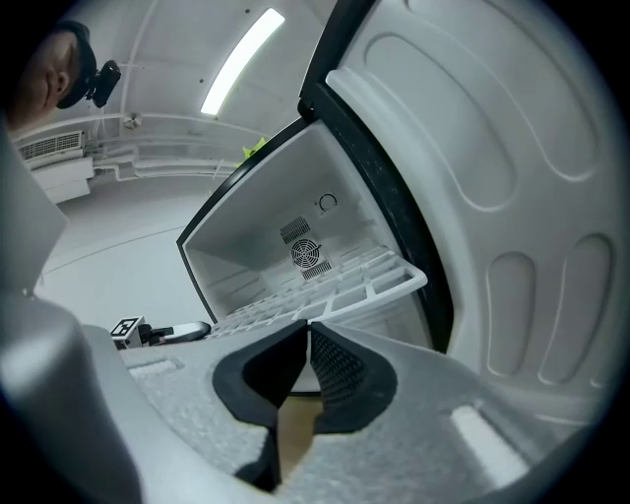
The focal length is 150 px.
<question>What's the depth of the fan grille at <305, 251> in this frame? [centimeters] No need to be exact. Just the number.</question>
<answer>41</answer>
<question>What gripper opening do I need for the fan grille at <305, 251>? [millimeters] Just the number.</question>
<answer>80</answer>
